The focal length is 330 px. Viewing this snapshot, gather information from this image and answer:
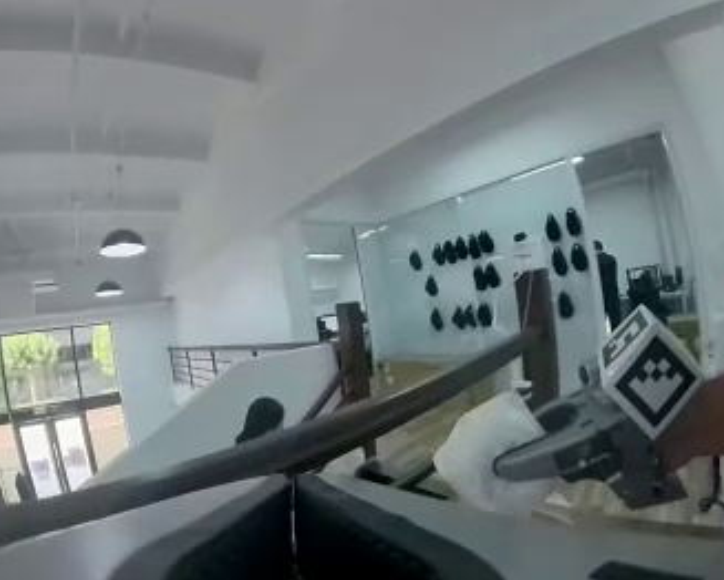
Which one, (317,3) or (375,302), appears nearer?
(317,3)

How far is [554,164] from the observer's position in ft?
10.061

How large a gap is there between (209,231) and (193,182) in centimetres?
98.4

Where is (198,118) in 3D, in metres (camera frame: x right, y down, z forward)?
(-1.826, -2.065, 3.388)

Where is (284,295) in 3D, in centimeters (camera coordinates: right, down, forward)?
(-79.2, 5.3, 338.0)

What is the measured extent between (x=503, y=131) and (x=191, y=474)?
2785mm

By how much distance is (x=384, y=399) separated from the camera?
2.241 ft

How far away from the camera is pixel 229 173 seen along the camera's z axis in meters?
3.576

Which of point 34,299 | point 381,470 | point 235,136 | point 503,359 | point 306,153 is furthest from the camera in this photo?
point 34,299

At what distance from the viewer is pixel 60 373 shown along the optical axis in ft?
16.022

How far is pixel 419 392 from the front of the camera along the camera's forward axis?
745 millimetres

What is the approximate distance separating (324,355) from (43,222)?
505.3 centimetres

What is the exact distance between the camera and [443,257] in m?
3.973

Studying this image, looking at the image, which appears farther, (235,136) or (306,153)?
(235,136)

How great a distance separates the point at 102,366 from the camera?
548.1 centimetres

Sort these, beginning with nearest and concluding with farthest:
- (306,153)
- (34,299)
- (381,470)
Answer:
(381,470) < (306,153) < (34,299)

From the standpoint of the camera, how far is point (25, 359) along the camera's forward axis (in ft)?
14.501

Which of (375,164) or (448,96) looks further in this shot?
(375,164)

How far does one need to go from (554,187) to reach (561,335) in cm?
140.3

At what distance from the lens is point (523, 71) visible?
1.450m

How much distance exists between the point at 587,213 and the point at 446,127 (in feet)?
7.110

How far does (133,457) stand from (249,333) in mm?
2650

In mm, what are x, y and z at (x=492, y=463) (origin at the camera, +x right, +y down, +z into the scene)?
(131, 164, 300)
